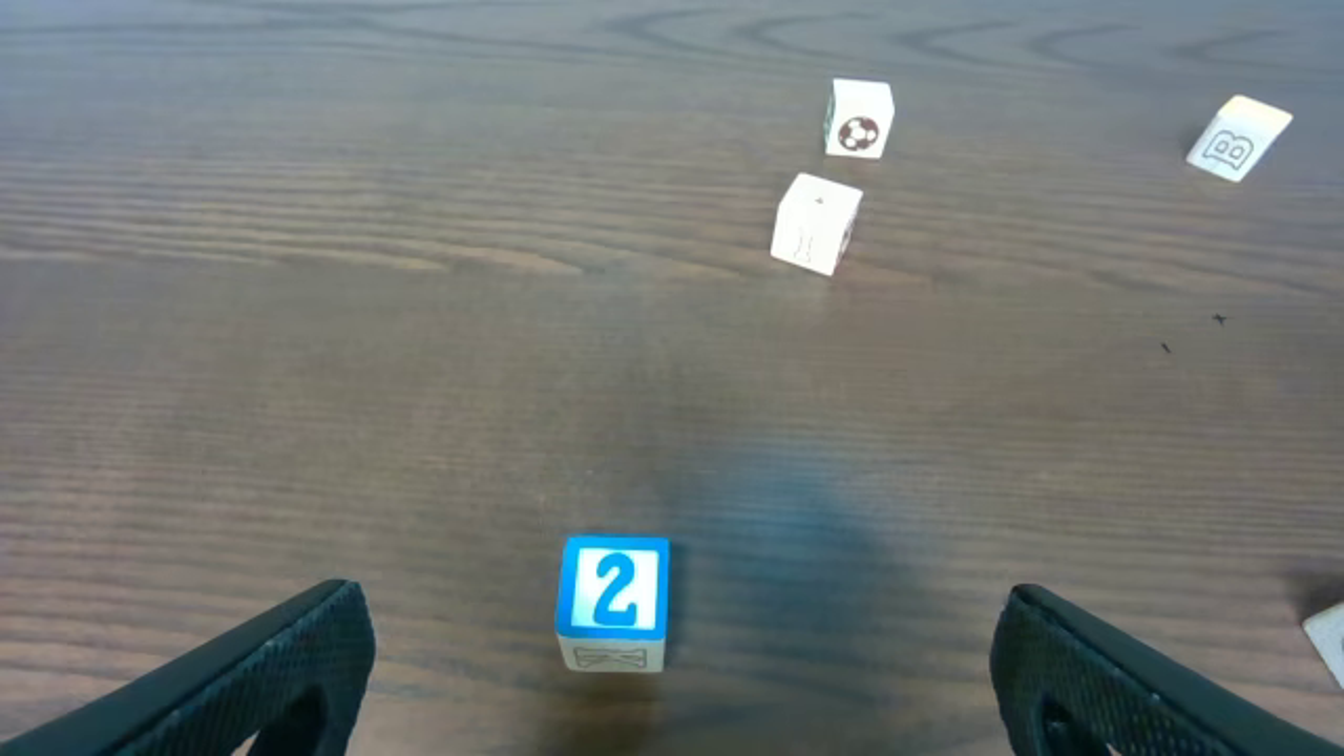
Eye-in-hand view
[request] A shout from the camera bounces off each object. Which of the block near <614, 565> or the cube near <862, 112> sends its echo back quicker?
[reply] The block
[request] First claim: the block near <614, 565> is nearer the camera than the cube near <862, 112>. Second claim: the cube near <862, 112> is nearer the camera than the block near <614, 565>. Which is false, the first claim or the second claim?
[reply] The second claim
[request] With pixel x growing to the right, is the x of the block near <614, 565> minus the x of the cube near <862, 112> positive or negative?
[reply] Negative
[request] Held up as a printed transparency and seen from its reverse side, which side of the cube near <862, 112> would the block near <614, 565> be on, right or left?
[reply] Right
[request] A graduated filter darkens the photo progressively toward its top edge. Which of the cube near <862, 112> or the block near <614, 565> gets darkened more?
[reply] The cube
